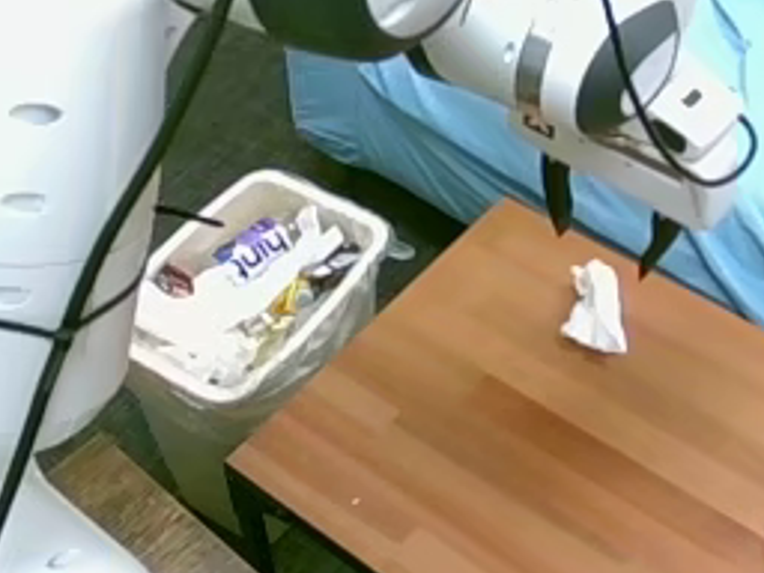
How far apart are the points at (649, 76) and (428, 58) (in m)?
0.152
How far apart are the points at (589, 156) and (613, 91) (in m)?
0.202
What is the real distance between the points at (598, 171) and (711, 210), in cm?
10.5
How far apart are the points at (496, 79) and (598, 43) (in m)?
0.076
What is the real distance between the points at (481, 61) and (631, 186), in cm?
21.6
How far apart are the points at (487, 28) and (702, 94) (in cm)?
19.5
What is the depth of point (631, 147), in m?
0.914
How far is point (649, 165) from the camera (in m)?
0.910
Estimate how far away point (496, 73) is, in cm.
77.9
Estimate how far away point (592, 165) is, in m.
0.954
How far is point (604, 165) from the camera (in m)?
0.944
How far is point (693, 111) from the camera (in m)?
0.857
